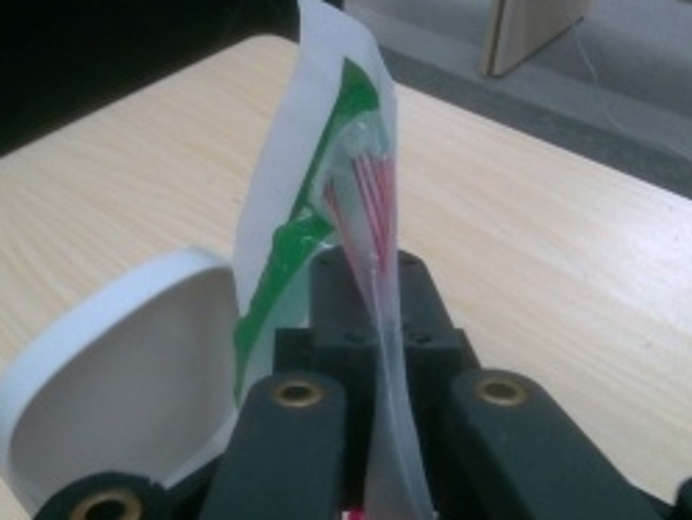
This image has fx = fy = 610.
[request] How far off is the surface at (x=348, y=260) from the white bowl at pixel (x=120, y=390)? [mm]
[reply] 67 millimeters
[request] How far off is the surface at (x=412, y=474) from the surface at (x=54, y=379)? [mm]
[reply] 80 millimeters
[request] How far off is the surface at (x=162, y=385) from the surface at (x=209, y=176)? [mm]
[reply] 323 millimeters
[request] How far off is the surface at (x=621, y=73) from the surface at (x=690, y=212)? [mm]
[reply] 1715 millimeters
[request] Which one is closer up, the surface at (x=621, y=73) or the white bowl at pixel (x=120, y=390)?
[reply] The white bowl at pixel (x=120, y=390)
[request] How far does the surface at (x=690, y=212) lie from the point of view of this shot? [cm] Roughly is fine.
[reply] 42 centimeters
